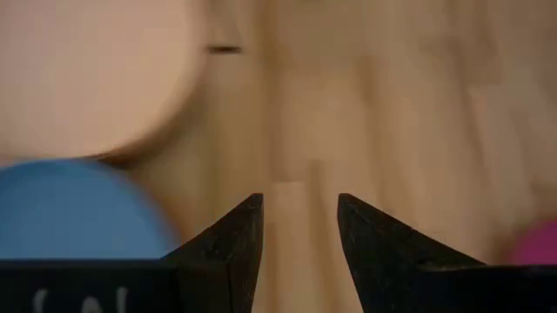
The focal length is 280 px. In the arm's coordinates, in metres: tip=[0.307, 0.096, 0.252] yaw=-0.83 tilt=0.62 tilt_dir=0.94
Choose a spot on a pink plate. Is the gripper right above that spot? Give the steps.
Pink plate: pixel (540, 246)
Going straight down, the gripper lands at: (318, 225)
Gap right in the image ≈ 0.249 m
Gap up in the image ≈ -0.026 m
Image right, in the arm's axes = (cos(yaw), sin(yaw)) = (cos(-0.83), sin(-0.83)) = (0.675, -0.738)
Image up, in the arm's axes = (-sin(yaw), cos(yaw)) = (0.738, 0.675)
Move = gap right · image right + gap up · image up = 0.249 · (0.675, -0.738) + (-0.026) · (0.738, 0.675) = (0.149, -0.201) m
New position = tip + move = (0.307, 0.096) + (0.149, -0.201) = (0.456, -0.105) m
Length of the move = √(0.149² + (-0.201)²) = 0.250 m
Lined up (within 0.02 m)? 0.250 ≥ 0.02, so no
